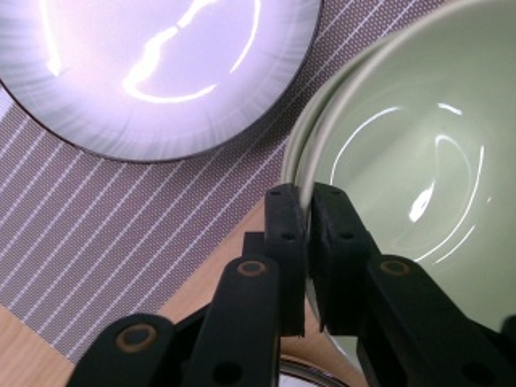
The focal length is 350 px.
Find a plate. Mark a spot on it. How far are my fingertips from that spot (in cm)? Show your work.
Where the fingertips would meet: pixel (298, 217), depth ≈ 11.4 cm
Plate: pixel (145, 76), depth ≈ 20.0 cm
Ahead = object depth - fingertip depth = 20.0 - 11.4 = 8.6 cm
Right of the fingertips ≈ -8.0 cm
Down from the fingertips ≈ -7.5 cm
Total distance = √(ahead² + right² + down²) = √(8.6² + (-8.0)² + (-7.5)²) = 13.9 cm
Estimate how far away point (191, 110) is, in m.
0.20
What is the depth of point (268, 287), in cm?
6.6
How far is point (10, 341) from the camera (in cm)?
24.1
